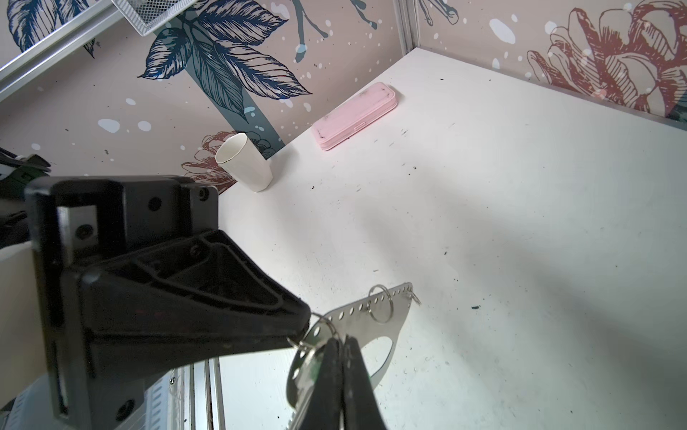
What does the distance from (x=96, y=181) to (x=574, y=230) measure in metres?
0.44

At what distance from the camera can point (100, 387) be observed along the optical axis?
98mm

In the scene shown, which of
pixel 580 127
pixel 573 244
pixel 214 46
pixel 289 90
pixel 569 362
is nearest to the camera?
pixel 569 362

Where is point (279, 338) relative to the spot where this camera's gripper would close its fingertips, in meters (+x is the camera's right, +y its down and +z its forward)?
(-0.027, -0.001, 0.007)

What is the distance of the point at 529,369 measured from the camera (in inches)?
9.79

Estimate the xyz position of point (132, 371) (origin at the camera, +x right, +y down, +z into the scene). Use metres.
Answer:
(-0.085, 0.060, 0.098)

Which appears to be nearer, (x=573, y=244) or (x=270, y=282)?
(x=270, y=282)

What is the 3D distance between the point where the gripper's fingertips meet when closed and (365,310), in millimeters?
25

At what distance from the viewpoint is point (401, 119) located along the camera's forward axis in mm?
529

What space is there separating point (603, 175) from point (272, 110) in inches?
26.42

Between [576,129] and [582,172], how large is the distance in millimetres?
80

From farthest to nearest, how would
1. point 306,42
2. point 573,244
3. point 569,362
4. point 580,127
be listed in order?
point 306,42
point 580,127
point 573,244
point 569,362

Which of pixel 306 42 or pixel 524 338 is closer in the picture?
pixel 524 338

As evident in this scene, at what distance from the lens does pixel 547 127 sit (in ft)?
1.26

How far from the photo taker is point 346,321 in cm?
11.0

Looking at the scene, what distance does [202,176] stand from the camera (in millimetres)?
679

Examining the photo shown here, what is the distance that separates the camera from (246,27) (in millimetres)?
536

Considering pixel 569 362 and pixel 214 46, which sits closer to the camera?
pixel 569 362

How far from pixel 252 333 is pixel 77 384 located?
70mm

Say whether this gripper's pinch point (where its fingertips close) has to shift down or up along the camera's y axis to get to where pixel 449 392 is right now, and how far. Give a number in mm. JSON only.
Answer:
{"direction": "down", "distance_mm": 132}

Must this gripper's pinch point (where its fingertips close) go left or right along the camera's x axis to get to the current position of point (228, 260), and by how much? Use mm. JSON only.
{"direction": "left", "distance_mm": 63}

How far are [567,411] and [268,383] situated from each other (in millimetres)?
340

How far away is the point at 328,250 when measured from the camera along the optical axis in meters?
0.42

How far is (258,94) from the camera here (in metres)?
0.62

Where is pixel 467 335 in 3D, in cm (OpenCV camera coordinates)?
(14.7, 13.5, 28.3)

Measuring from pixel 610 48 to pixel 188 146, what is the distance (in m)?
0.84

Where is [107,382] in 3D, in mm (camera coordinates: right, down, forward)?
(-95, 64, 98)
